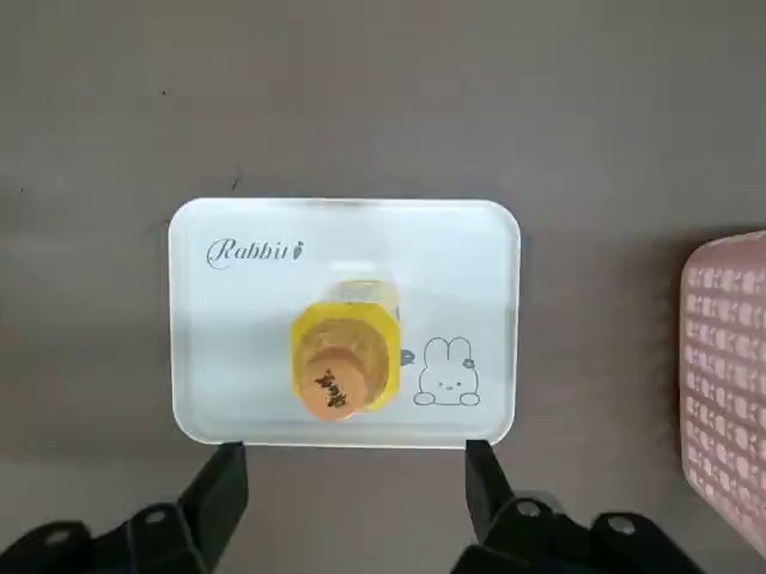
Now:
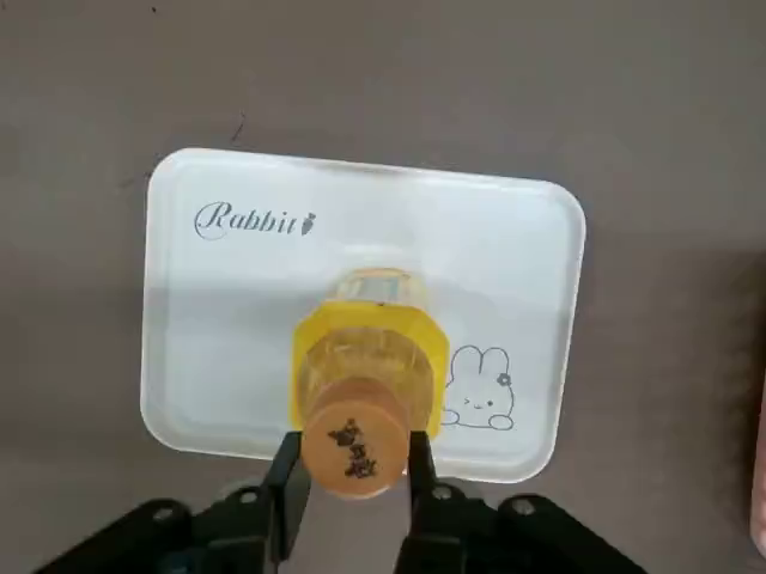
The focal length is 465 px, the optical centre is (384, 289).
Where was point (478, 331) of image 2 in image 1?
[443, 326]
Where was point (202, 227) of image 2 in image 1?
[213, 260]
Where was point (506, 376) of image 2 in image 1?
[470, 360]
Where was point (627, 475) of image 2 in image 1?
[578, 434]
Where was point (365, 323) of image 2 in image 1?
[338, 318]
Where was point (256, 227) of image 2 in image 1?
[257, 256]
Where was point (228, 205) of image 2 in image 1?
[232, 240]
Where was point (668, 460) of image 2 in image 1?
[610, 419]
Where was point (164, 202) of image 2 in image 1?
[181, 243]
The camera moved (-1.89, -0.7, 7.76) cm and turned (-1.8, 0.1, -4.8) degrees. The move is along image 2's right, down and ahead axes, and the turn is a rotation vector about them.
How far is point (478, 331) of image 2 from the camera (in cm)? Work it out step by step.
Match in image 1: (443, 326)
Lens distortion: small
Without the rotation = (443, 326) rotated by (1.8, -0.1, 4.8) degrees = (439, 316)
Shift in x = 439 − 478 = -39 px
Pixels from centre = 439 − 384 = 55 px
Depth = (focal length × move right − pixels from centre × move ahead) / shift = (465 × (-1.89) − 55 × 7.76) / (-39) = (-878.85 − 426.8) / (-39) = -1305.65 / (-39) = 33.5 cm
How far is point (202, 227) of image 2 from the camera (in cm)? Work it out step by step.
Match in image 1: (213, 260)
Lens distortion: small
Without the rotation = (213, 260) rotated by (1.8, -0.1, 4.8) degrees = (215, 231)
Shift in x = 215 − 202 = 13 px
Pixels from centre = 215 − 384 = -169 px
Depth = (focal length × move right − pixels from centre × move ahead) / shift = (465 × (-1.89) − (-169) × 7.76) / 13 = (-878.85 − (-1311.44)) / 13 = 432.59 / 13 = 33.3 cm
